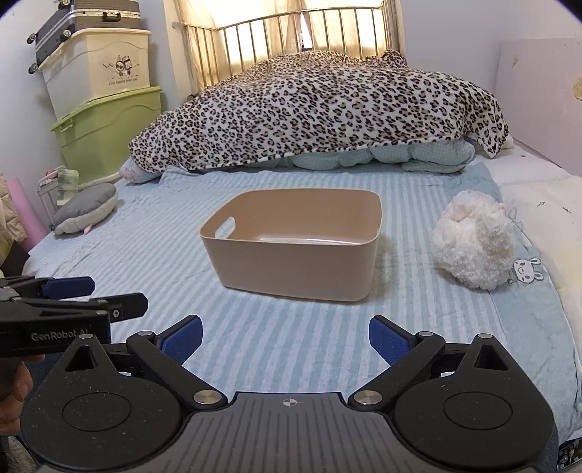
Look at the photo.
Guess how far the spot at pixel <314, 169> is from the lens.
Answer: approx. 97.8 centimetres
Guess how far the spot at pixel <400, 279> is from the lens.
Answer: approx. 45.2 centimetres
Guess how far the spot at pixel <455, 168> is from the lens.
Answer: approx. 81.8 centimetres
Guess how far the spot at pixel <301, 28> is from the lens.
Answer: approx. 160.3 centimetres
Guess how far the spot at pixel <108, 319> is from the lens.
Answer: approx. 13.3 centimetres
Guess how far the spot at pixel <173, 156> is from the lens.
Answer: approx. 104.1 centimetres
